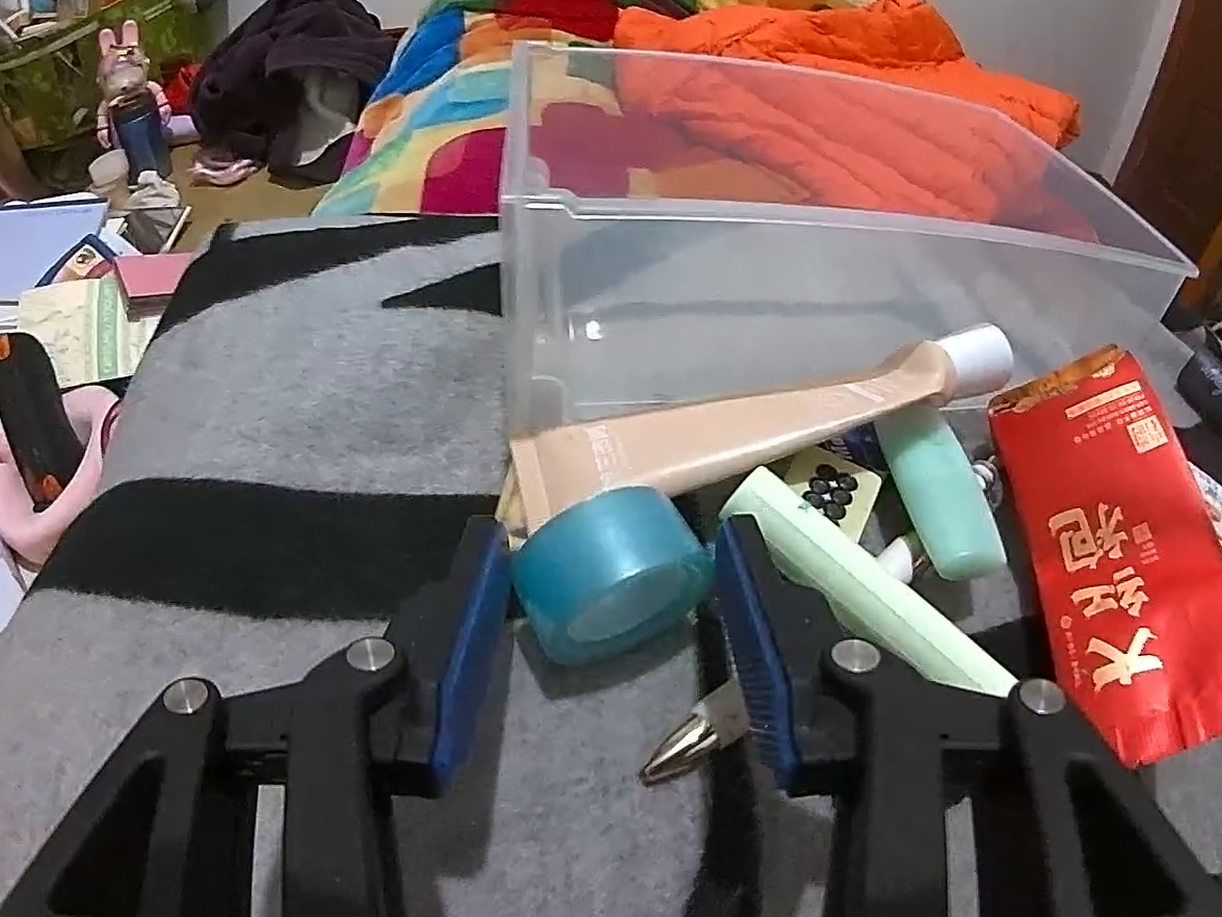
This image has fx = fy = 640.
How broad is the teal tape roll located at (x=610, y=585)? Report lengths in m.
Approximately 0.038 metres.
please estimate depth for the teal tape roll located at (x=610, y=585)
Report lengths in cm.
Somewhere near 11.3 centimetres.
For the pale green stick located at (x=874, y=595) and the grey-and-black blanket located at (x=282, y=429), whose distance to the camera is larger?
The more distant is the grey-and-black blanket.
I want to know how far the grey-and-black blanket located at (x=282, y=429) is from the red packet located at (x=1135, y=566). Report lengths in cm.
Somewhere around 23.8 centimetres.
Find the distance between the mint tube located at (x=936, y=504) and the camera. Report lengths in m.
That's 0.144 metres.
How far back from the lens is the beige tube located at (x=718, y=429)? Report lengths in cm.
Somewhere near 15.6 centimetres.
